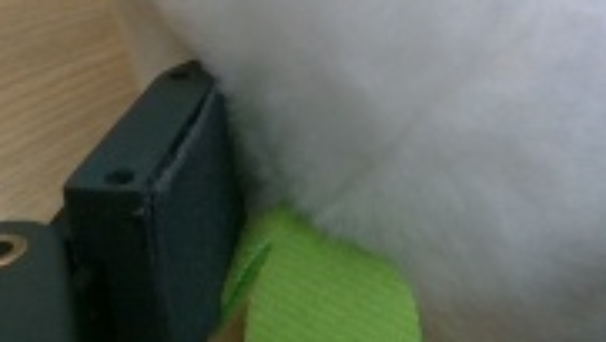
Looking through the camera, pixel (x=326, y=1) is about 7.5cm away.
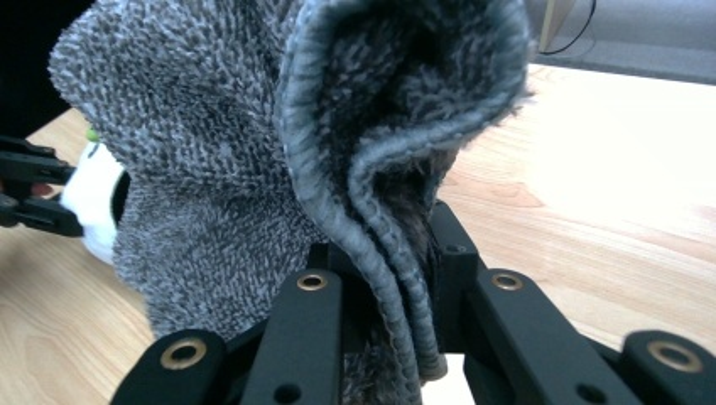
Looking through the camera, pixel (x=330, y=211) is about 6.7cm away.
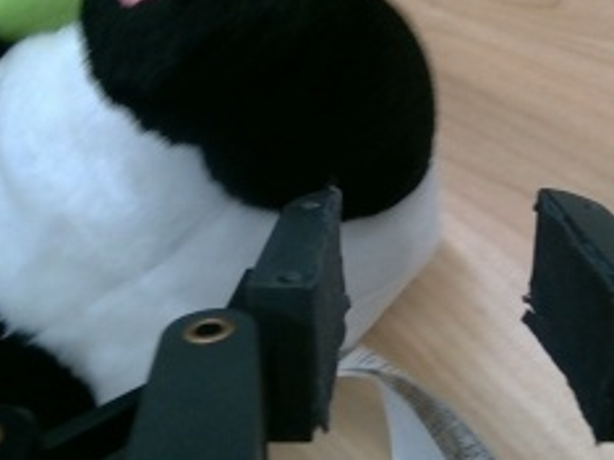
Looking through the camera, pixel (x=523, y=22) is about 24.5cm away.
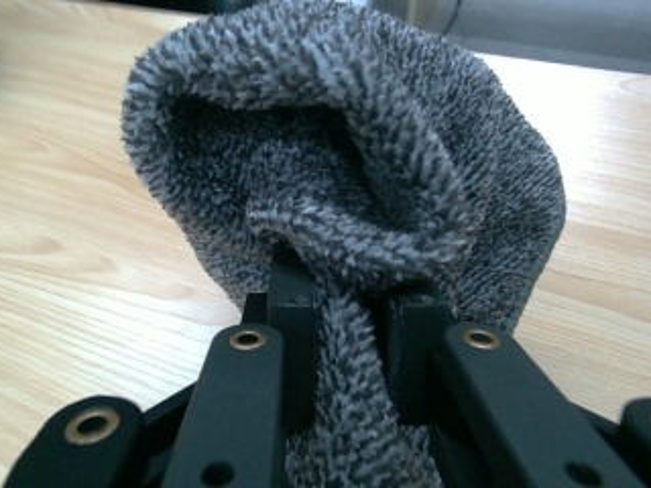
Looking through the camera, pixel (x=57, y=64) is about 34.4cm away.
